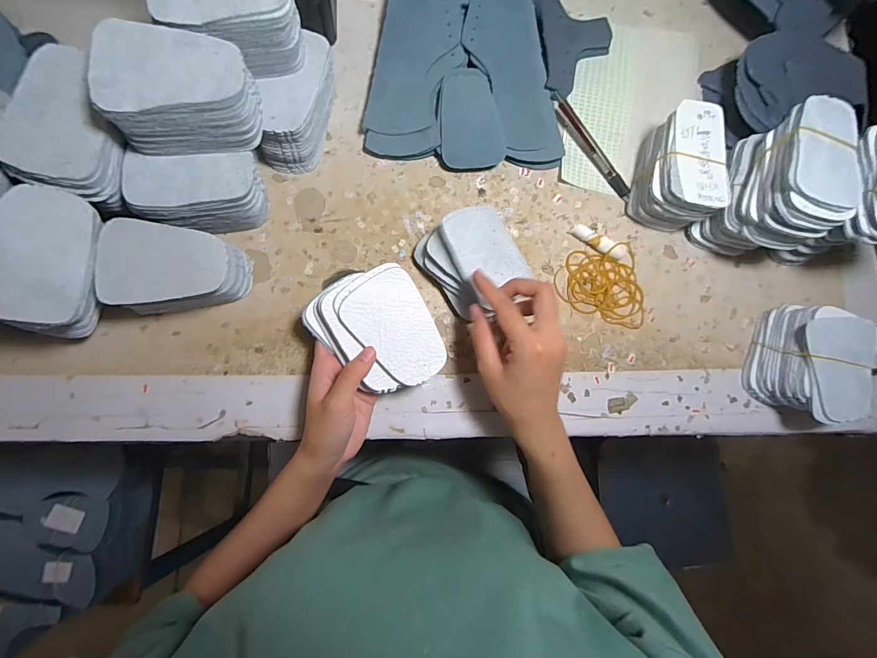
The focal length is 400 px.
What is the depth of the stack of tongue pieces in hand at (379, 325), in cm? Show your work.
Opposite edges: (342, 277), (415, 386)
True span across the view ~ 11.0 cm
Span in pixels = sqrt((415 - 342)**2 + (386 - 277)**2) = 131 px
Distance from the camera = focal length * true span / span in pixels = 400 * 11.0 / 131 = 33.6 cm
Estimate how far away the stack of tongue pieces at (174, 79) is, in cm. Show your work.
Opposite edges: (87, 88), (258, 88)
True span across the view ~ 12.6 cm
Span in pixels = 258 - 87 = 171 px
Distance from the camera = focal length * true span / span in pixels = 400 * 12.6 / 171 = 29.5 cm
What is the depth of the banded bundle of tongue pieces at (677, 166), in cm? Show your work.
Opposite edges: (681, 101), (680, 229)
True span across the view ~ 13.0 cm
Span in pixels = sqrt((681 - 680)**2 + (229 - 101)**2) = 128 px
Distance from the camera = focal length * true span / span in pixels = 400 * 13.0 / 128 = 40.6 cm
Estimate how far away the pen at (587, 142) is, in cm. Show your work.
Opposite edges: (553, 96), (626, 199)
True span across the view ~ 13.3 cm
Span in pixels = sqrt((626 - 553)**2 + (199 - 96)**2) = 126 px
Distance from the camera = focal length * true span / span in pixels = 400 * 13.3 / 126 = 42.2 cm
